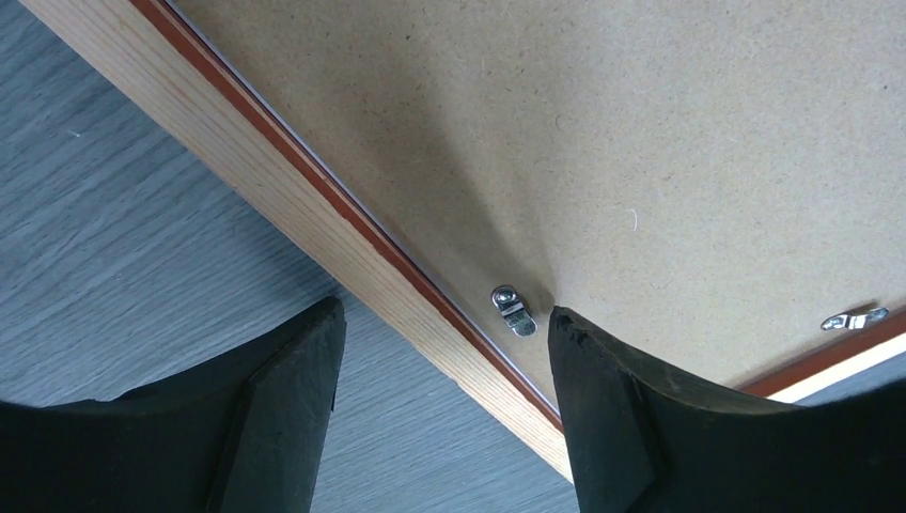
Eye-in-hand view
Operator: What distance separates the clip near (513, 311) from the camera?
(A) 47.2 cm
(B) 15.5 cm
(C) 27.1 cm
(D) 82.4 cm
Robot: B
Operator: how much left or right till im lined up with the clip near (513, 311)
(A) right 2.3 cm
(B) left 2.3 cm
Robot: A
